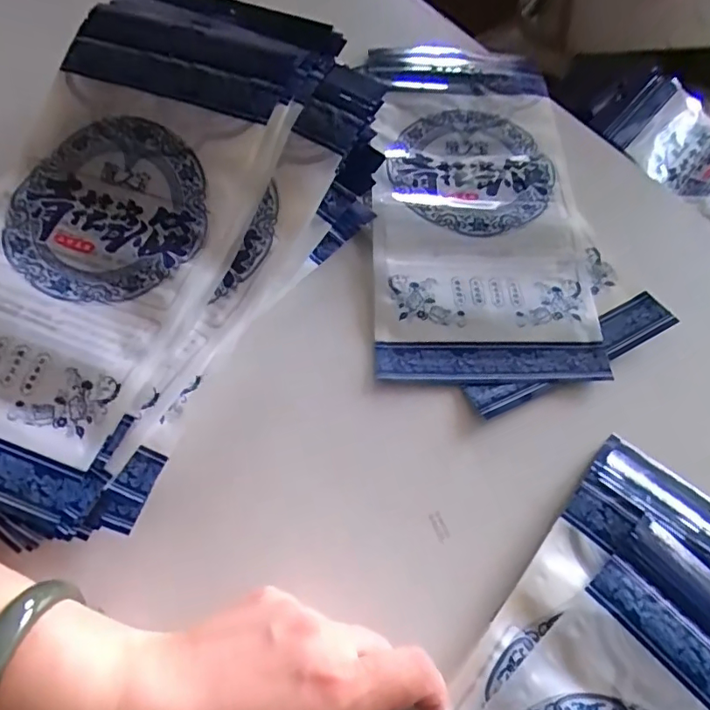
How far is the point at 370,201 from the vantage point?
1.280 ft

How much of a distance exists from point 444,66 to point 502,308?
249 millimetres

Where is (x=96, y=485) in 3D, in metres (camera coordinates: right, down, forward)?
(-0.131, 0.067, 0.273)

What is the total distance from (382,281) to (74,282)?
0.616ft

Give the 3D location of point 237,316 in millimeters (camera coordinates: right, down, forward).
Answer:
(-69, -22, 318)

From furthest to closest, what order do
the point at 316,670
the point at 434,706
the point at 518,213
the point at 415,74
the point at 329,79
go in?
the point at 415,74 → the point at 518,213 → the point at 329,79 → the point at 434,706 → the point at 316,670

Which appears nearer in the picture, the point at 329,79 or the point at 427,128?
the point at 329,79

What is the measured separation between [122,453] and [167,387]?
0.040m

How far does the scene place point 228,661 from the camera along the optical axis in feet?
0.713

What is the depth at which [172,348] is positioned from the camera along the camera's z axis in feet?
0.986

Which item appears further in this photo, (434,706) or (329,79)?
(329,79)

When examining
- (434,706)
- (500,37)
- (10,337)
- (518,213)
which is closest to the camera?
(434,706)

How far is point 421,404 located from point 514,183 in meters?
0.191

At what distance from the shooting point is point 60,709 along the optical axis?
0.198m

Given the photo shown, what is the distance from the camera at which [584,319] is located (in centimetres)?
36.2

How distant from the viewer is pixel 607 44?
2.923 feet

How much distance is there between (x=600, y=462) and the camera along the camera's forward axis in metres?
0.317

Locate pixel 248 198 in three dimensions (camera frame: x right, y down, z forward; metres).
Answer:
(-0.064, -0.094, 0.328)

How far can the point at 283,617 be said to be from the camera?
0.234 meters

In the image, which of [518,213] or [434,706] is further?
[518,213]

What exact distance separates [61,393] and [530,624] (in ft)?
0.887

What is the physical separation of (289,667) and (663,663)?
0.185 metres

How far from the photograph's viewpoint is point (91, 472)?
27.2 cm
